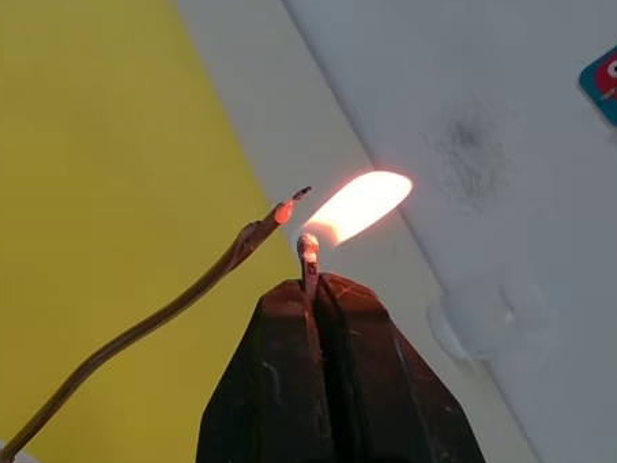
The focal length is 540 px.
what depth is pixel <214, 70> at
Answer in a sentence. Measured from the camera, pixel <214, 70> is 48.4 centimetres away.
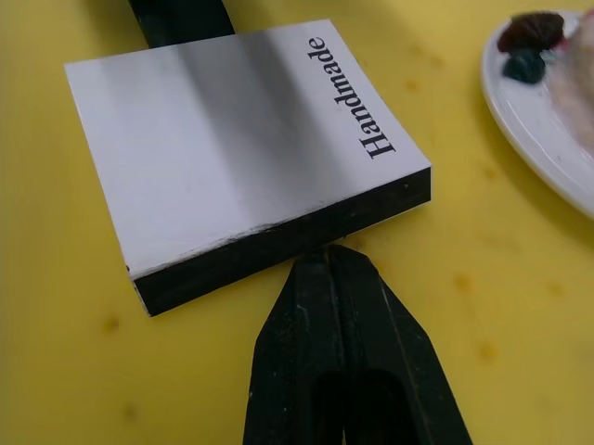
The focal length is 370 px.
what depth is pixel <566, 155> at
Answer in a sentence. Measured from the camera, pixel <566, 155> is 11.8 centimetres away.
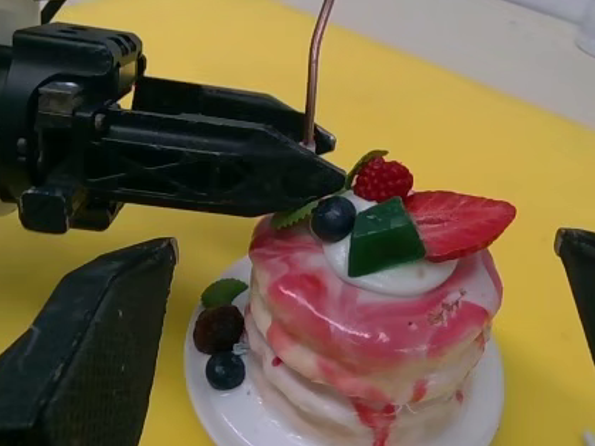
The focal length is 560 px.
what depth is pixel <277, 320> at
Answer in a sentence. Measured from the camera, pixel <277, 320> is 17.7 centimetres away.
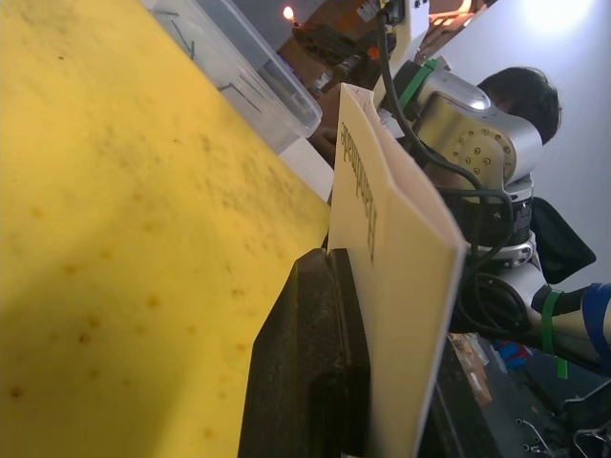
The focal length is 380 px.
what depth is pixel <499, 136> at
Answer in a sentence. Measured from the camera, pixel <499, 136> is 29.4 centimetres away.
